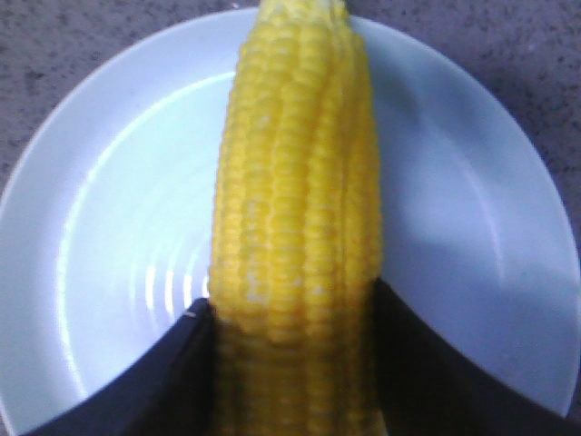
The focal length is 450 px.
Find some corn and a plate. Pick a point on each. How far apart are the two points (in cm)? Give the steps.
Corn: pixel (297, 235), depth ≈ 10.2 cm
Plate: pixel (107, 200), depth ≈ 16.7 cm
Difference across the image ≈ 7.0 cm
Depth difference = 16.7 − 10.2 = 6.5 cm
Straight-line distance = √(difference across the image² + depth difference²) = √(7.0² + 6.5²) = 9.6 cm
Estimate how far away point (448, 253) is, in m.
0.150
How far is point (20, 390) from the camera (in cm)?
15.2
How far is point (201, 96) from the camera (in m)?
0.162
